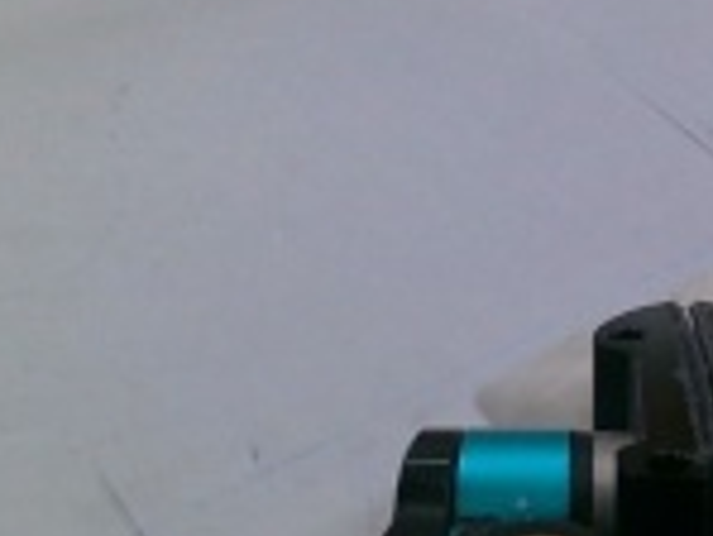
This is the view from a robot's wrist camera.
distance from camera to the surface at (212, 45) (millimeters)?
That's 274 mm.

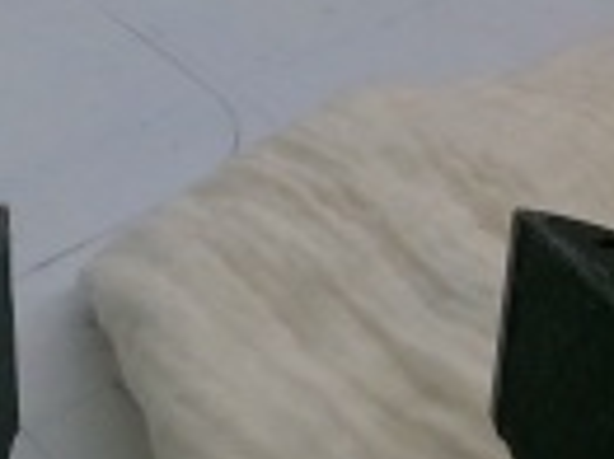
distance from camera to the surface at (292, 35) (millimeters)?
That's 298 mm.

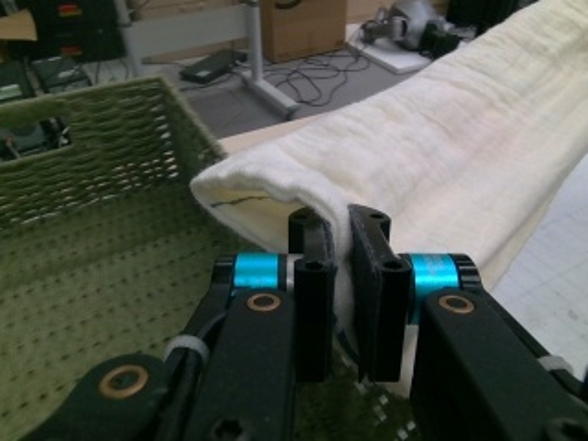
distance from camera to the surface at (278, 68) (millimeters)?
That's 2406 mm.

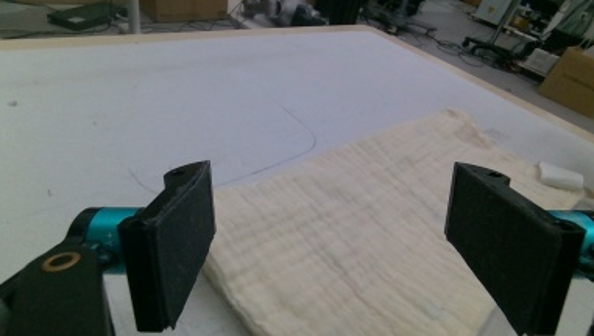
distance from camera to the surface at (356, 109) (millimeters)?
That's 344 mm.

